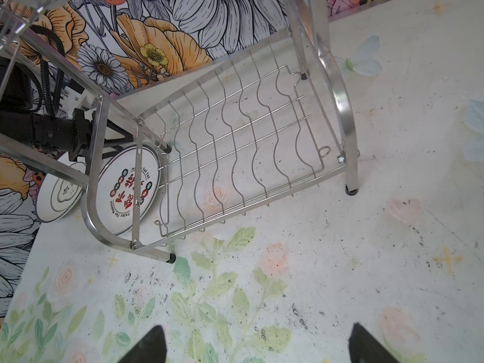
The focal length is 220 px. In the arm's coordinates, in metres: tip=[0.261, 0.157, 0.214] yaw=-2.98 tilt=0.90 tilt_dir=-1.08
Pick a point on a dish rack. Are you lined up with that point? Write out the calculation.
Dish rack: pixel (241, 135)
Spot straight below the gripper: (322, 313)
Gap right in the image ≈ -0.116 m
Gap up in the image ≈ 0.273 m
Image right, in the arm's axes = (cos(yaw), sin(yaw)) = (cos(-2.98), sin(-2.98)) = (-0.987, -0.161)
Image up, in the arm's axes = (-sin(yaw), cos(yaw)) = (0.161, -0.987)
Move = gap right × image right + gap up × image up = -0.116 × (-0.987, -0.161) + 0.273 × (0.161, -0.987) = (0.158, -0.251) m
Goal = tip + move = (0.261, 0.157) + (0.158, -0.251) = (0.419, -0.094) m
Distance to move = √(0.158² + (-0.251)²) = 0.297 m
Lined up (within 0.02 m)? 0.297 ≥ 0.02, so no
